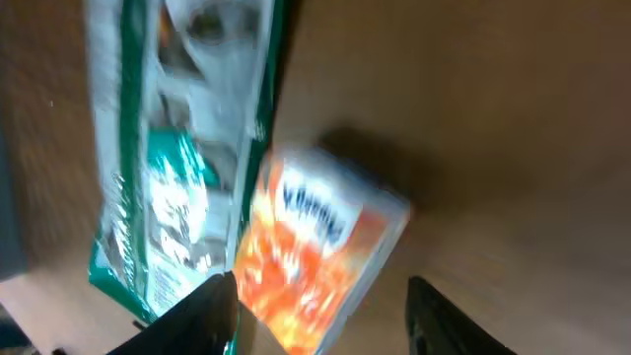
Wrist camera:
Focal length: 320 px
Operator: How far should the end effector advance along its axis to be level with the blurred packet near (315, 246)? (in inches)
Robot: 0.9
